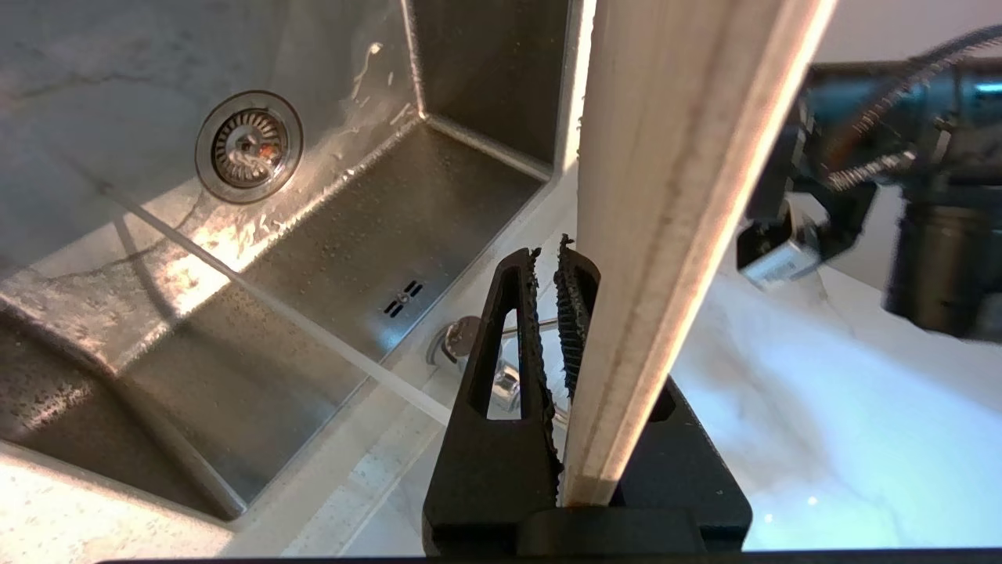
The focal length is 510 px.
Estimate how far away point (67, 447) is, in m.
0.42
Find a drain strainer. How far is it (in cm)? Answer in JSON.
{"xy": [248, 147], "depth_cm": 49.6}
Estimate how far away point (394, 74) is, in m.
0.61
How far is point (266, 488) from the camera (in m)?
0.44
